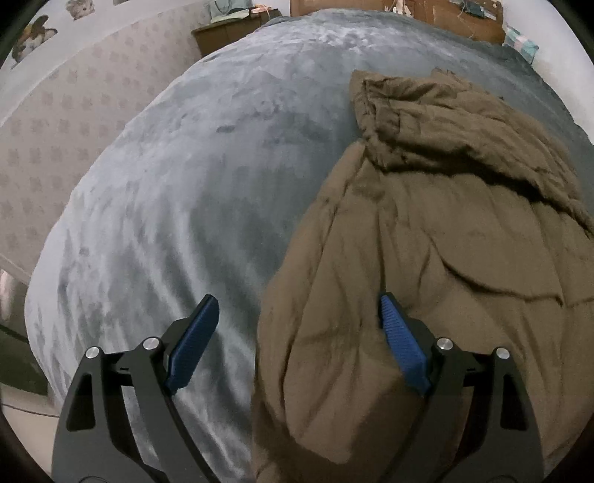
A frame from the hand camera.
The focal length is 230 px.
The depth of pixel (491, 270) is 12.1cm.
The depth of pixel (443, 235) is 16.3cm.
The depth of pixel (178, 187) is 23.6cm.
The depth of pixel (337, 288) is 12.4cm.
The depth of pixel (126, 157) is 29.0cm.
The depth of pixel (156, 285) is 17.5cm.
